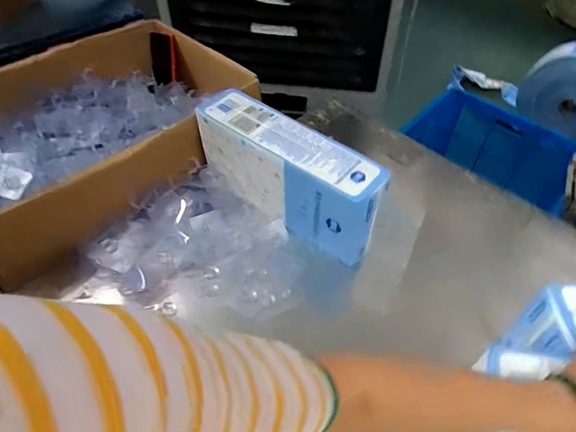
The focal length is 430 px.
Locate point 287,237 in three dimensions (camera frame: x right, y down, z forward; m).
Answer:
(0.000, 0.036, 0.717)

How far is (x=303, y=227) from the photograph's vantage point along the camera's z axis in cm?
68.4

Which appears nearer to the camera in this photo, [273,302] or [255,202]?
[273,302]

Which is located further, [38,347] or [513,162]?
[513,162]

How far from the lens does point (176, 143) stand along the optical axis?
778 mm

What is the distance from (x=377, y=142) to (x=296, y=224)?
0.313 meters

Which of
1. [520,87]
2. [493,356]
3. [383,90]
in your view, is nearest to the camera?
[493,356]

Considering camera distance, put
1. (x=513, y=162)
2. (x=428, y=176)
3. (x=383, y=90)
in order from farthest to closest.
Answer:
(x=513, y=162), (x=383, y=90), (x=428, y=176)

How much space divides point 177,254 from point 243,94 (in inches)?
11.58

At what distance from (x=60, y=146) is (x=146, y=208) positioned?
11.74 inches

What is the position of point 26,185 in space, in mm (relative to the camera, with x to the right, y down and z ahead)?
(-437, -51, 748)

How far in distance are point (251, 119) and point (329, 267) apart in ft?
0.936

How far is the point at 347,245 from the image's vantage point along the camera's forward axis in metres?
0.667

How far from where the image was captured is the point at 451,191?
0.826 m

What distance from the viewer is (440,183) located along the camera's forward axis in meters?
0.839

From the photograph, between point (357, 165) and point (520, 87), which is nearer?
point (357, 165)

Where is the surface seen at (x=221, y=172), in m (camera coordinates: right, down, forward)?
(-0.113, -0.075, 0.747)

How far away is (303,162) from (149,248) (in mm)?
290

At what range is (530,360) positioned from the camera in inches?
16.82

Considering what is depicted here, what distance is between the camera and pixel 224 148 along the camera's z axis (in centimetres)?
70.2

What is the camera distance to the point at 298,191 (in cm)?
64.0

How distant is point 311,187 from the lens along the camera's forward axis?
0.621 metres

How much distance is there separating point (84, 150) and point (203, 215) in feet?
1.038
